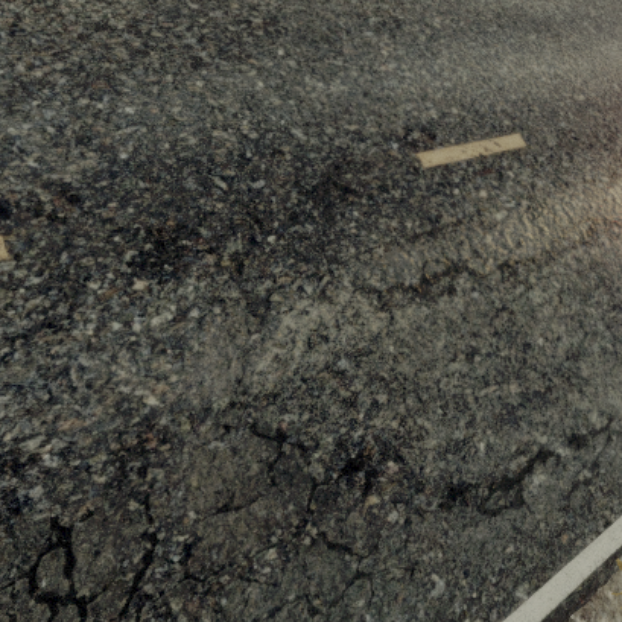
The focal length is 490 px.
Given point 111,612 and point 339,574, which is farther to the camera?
point 339,574

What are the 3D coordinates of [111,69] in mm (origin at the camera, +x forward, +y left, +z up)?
(4004, 1622, 2002)

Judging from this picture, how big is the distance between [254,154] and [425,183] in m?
1.63

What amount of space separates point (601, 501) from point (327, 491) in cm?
239

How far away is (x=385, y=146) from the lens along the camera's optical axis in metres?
4.55

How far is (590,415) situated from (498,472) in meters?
1.16

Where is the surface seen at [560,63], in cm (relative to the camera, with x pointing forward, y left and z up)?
(605, -335, 333)

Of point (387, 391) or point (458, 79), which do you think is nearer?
point (387, 391)

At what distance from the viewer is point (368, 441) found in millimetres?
3513

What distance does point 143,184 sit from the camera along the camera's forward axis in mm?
3690

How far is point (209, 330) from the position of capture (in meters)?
3.44

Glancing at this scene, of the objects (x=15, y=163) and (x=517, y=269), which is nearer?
(x=15, y=163)

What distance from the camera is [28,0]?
13.3ft

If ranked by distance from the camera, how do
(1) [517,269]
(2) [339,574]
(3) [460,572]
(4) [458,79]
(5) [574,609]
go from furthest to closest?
(4) [458,79] > (1) [517,269] > (5) [574,609] > (3) [460,572] > (2) [339,574]

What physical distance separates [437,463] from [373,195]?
229cm

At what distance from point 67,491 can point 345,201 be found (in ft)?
9.38

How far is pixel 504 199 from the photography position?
15.6 feet

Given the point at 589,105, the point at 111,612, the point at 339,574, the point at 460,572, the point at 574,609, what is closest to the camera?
the point at 111,612

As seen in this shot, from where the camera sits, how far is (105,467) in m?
3.00

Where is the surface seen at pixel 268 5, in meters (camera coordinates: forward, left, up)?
(4.87, 0.43, 3.18)

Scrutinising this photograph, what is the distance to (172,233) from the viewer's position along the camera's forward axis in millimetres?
3615

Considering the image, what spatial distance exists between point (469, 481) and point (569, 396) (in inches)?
52.1

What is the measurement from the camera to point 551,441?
13.0 feet
